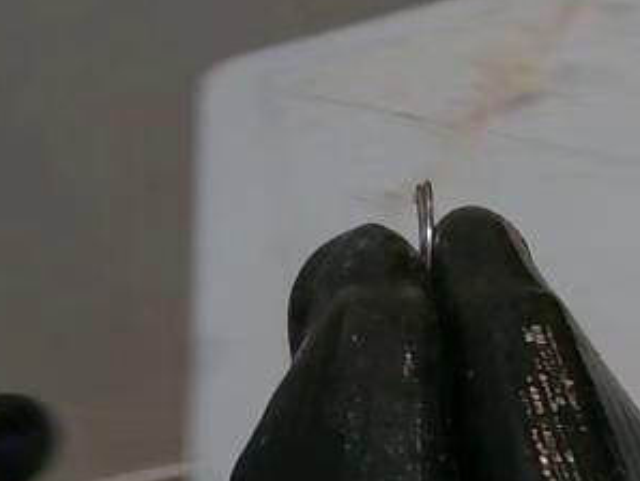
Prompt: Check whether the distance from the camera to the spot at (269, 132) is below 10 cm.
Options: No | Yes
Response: No

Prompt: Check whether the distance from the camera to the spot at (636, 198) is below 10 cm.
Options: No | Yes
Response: No

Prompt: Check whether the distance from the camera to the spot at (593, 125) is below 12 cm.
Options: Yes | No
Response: No

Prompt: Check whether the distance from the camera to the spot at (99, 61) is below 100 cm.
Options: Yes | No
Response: Yes

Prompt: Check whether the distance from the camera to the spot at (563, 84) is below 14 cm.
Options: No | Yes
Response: No

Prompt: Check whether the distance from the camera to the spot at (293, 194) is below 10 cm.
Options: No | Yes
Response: No

